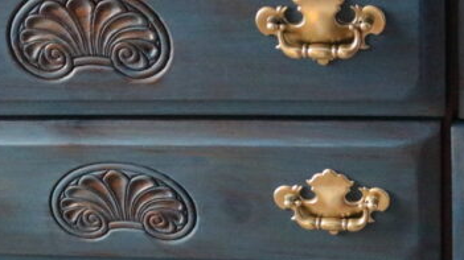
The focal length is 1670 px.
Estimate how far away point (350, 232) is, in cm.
168.9
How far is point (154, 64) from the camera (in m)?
1.61
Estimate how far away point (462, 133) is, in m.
1.60
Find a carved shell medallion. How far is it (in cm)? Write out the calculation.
Location: (89, 34)
Endpoints: (9, 28), (168, 40)
Apparent size = √((168 − 9)² + (40 − 28)²) = 159 px
Actual size ≈ 15.2 cm
Distance from the camera = focal length × actual size / apparent size = 1670 × 15.2 / 159 = 159.6 cm
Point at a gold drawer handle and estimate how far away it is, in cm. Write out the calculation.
Location: (320, 27)
Endpoints: (255, 24), (385, 28)
Apparent size = √((385 − 255)² + (28 − 24)²) = 130 px
Actual size ≈ 12.0 cm
Distance from the camera = focal length × actual size / apparent size = 1670 × 12.0 / 130 = 154.2 cm
